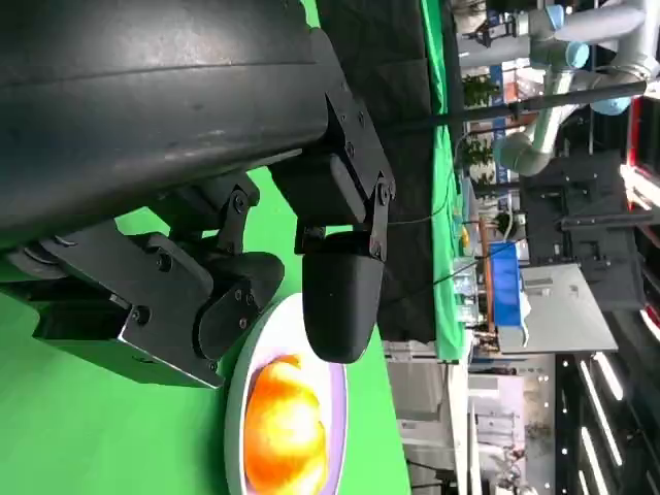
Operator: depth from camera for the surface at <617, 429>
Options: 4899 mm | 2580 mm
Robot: 4899 mm
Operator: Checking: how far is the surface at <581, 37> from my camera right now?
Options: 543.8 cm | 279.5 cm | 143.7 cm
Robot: 143.7 cm
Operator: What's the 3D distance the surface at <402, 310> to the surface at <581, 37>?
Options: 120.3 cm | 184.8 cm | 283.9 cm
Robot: 120.3 cm
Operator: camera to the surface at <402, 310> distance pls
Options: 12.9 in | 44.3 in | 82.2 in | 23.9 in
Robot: 44.3 in
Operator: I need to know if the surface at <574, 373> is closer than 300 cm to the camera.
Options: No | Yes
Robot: No
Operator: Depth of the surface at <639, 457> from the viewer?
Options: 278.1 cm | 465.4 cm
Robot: 465.4 cm
